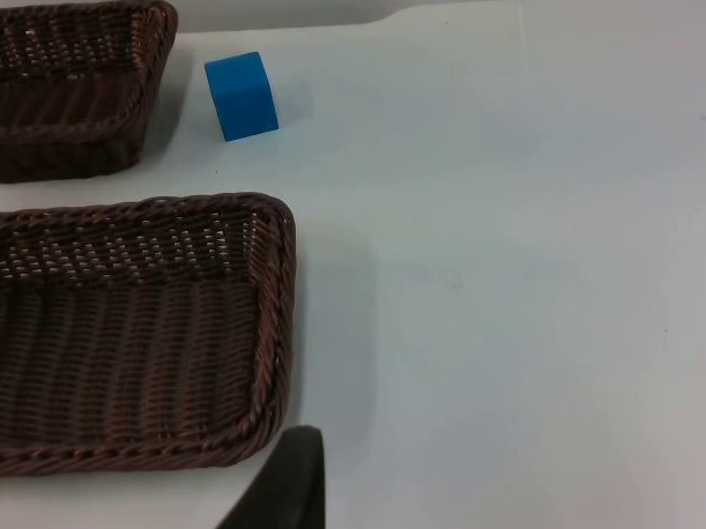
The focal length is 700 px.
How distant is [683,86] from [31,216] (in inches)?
20.87

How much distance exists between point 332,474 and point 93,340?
0.628 feet

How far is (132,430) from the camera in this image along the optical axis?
1.412ft

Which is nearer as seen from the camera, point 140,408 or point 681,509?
point 681,509

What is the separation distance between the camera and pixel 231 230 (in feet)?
1.585

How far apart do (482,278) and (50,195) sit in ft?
1.203

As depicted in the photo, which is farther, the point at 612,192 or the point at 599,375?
the point at 612,192

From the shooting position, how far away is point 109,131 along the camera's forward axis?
1.774 ft

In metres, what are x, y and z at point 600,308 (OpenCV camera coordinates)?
(0.163, 0.030, 0.467)

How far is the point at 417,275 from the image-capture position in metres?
0.502

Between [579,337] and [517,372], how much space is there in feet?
0.161

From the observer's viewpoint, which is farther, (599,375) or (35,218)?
(35,218)

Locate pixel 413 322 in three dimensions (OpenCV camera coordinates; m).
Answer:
(0.041, 0.040, 0.475)

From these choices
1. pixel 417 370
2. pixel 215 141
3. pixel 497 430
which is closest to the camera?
pixel 497 430

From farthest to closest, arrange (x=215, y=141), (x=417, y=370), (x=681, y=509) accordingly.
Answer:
1. (x=215, y=141)
2. (x=417, y=370)
3. (x=681, y=509)

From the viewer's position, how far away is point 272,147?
0.613 metres

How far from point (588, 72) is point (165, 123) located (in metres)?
0.383

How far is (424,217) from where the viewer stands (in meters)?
0.539

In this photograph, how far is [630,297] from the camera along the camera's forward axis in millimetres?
471

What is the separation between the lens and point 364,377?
45.1 centimetres

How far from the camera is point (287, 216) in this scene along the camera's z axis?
462 millimetres

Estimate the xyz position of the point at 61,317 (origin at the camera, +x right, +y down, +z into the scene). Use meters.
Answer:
(-0.203, 0.037, 0.494)

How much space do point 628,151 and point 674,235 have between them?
3.61 inches
